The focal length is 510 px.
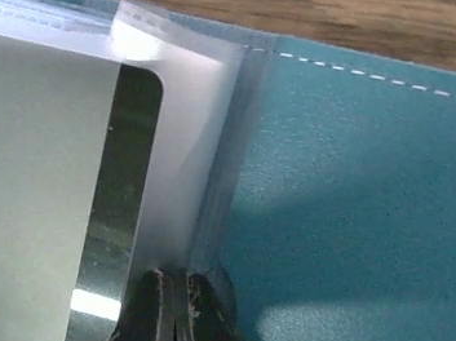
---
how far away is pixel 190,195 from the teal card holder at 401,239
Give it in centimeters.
3.3 cm.
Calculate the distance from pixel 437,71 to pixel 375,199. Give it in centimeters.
2.1 cm.
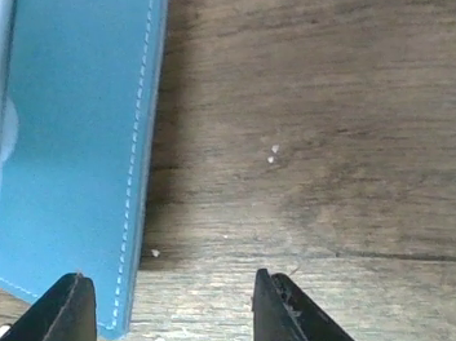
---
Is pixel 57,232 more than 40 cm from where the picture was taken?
Nope.
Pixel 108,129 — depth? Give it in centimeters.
13.6 cm.
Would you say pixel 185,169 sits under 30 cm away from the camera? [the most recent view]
Yep.
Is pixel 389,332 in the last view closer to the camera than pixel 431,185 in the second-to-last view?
Nope.
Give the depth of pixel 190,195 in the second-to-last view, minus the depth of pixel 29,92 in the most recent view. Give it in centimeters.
-6.7 cm.
